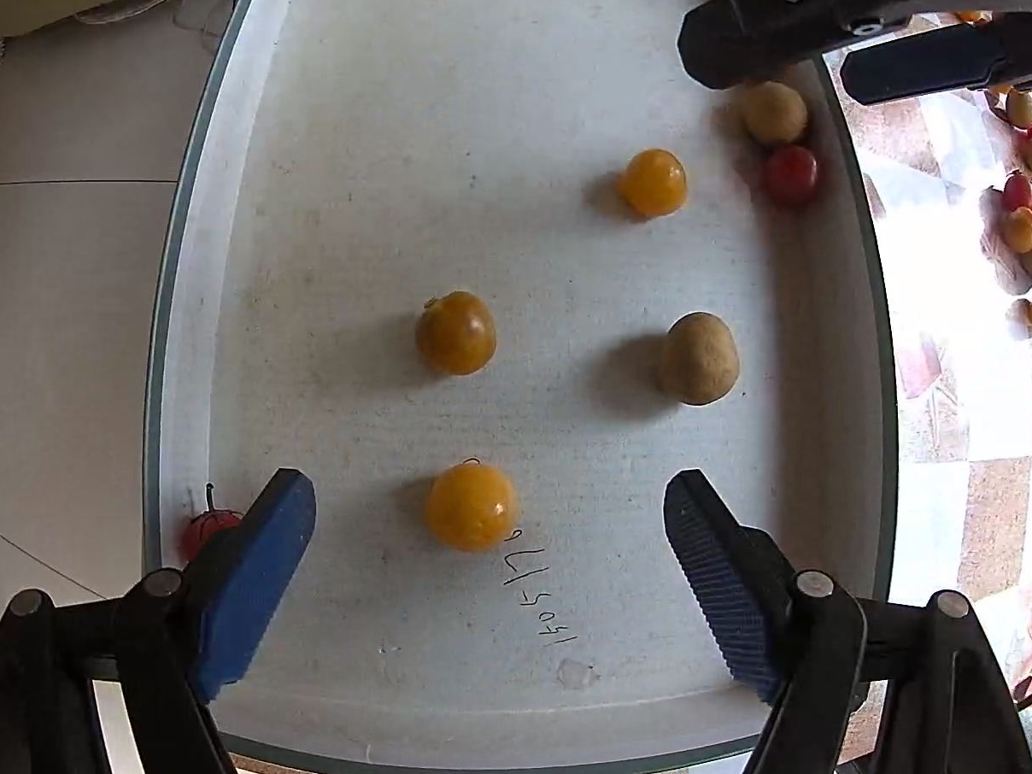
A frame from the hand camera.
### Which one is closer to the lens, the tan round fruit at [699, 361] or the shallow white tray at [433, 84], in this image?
the tan round fruit

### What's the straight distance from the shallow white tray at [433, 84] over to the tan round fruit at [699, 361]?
12.8 cm

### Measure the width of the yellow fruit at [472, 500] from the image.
2.3 cm

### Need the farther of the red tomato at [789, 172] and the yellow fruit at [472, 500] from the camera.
the red tomato

